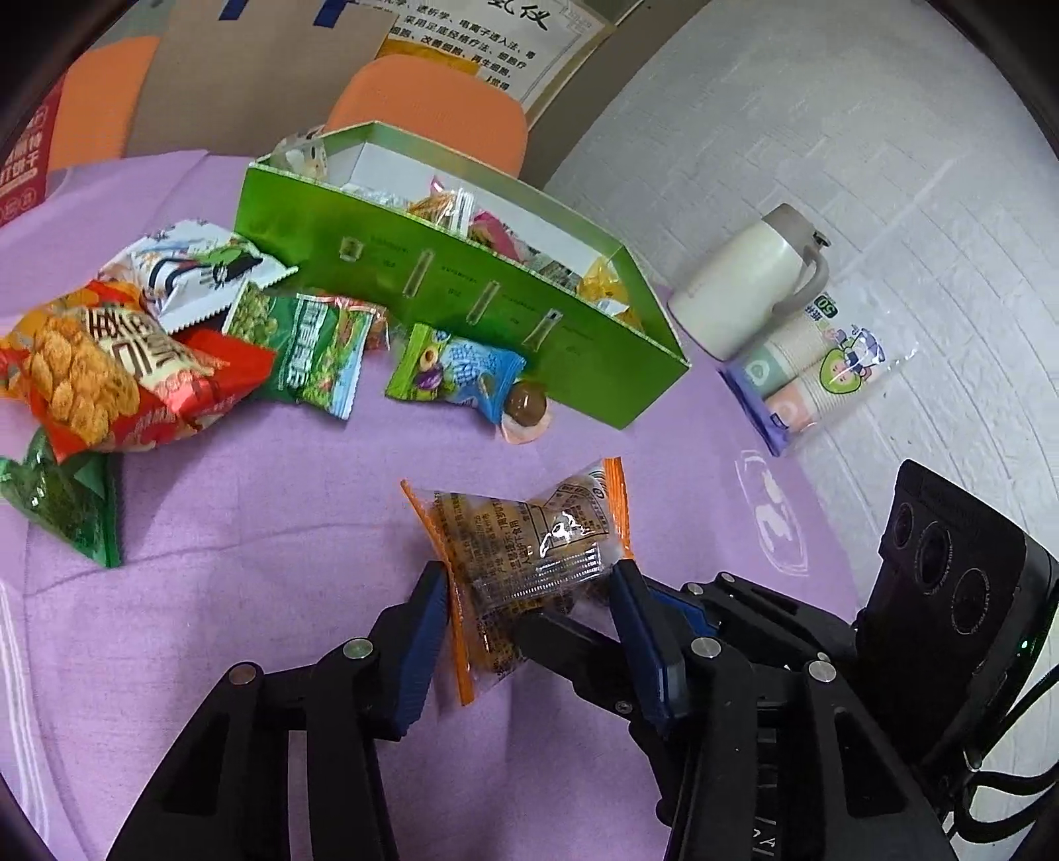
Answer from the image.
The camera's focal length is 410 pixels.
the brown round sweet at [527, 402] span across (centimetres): 2.3
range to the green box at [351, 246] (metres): 0.165
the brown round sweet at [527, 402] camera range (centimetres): 21.9
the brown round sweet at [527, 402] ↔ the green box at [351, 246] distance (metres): 0.125
